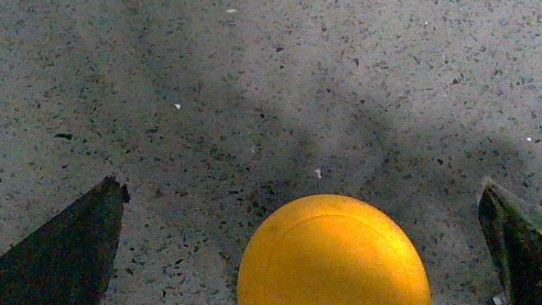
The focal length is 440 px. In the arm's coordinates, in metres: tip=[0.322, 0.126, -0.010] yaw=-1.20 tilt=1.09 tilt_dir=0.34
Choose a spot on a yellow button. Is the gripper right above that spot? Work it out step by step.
Yellow button: at (335, 278)
Where the gripper would land: (295, 194)
Gap right in the image ≈ 0.005 m
Gap up in the image ≈ -0.020 m
Image right, in the arm's axes = (cos(yaw), sin(yaw)) = (cos(-1.20), sin(-1.20)) = (0.362, -0.932)
Image up, in the arm's axes = (-sin(yaw), cos(yaw)) = (0.932, 0.362)
Move = gap right × image right + gap up × image up = 0.005 × (0.362, -0.932) + (-0.020) × (0.932, 0.362) = (-0.017, -0.012) m
New position = tip + move = (0.322, 0.126) + (-0.017, -0.012) = (0.305, 0.114) m
Distance to move = √((-0.017)² + (-0.012)²) = 0.021 m
Lined up (within 0.02 m)? 0.021 ≥ 0.02, so no
